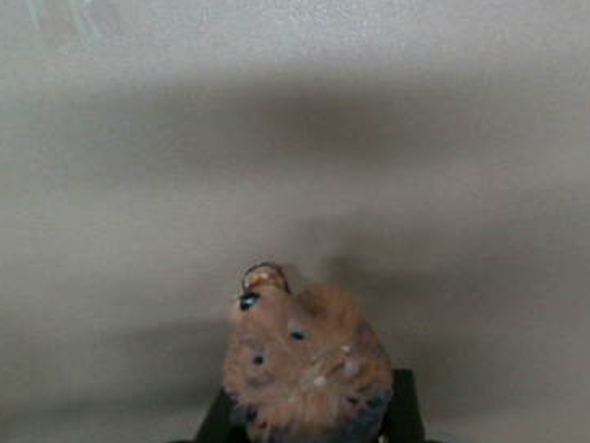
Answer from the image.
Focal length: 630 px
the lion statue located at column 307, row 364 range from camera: 12.7 cm
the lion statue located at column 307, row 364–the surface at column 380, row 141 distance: 8.2 cm
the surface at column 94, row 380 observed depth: 21.3 cm
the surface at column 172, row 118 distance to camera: 18.7 cm
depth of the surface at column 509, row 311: 19.9 cm
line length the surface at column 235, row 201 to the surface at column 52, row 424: 9.8 cm
